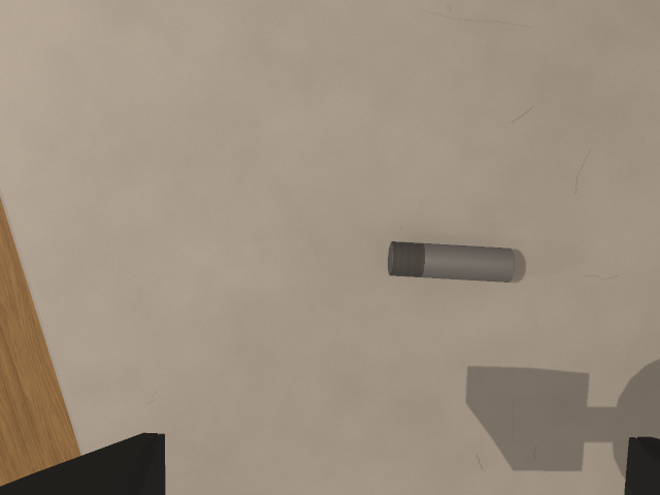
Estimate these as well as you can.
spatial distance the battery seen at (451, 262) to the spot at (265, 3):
5.1 in.
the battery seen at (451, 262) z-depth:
11.8 in.
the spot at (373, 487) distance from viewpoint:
12.8 in.
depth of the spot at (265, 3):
11.6 in.
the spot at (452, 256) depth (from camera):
11.8 in.
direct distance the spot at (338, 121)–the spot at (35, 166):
5.0 in.
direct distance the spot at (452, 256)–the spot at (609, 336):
3.3 in.
